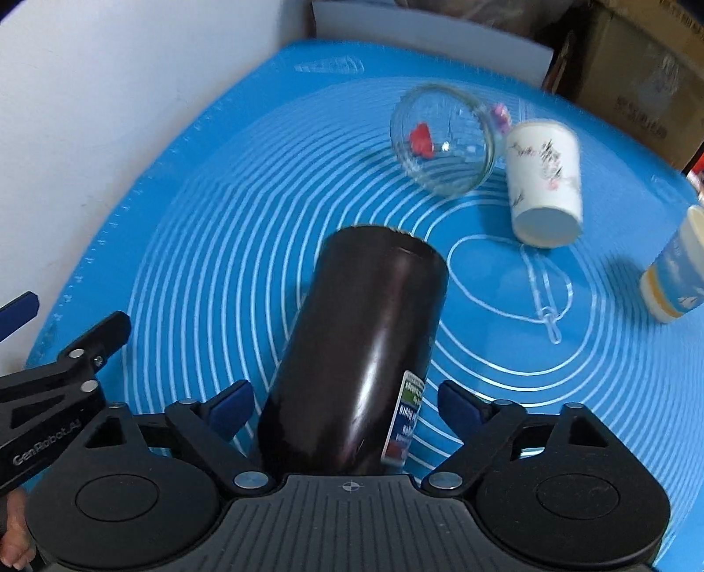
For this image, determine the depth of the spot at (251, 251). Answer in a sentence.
The camera's distance to the spot at (251, 251) comes out to 0.223 m.
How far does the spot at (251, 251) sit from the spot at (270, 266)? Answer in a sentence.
The spot at (270, 266) and the spot at (251, 251) sit about 0.020 m from each other.
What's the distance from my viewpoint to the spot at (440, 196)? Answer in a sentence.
The range from the camera to the spot at (440, 196) is 0.242 m.
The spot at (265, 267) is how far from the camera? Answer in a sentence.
The spot at (265, 267) is at a depth of 0.217 m.
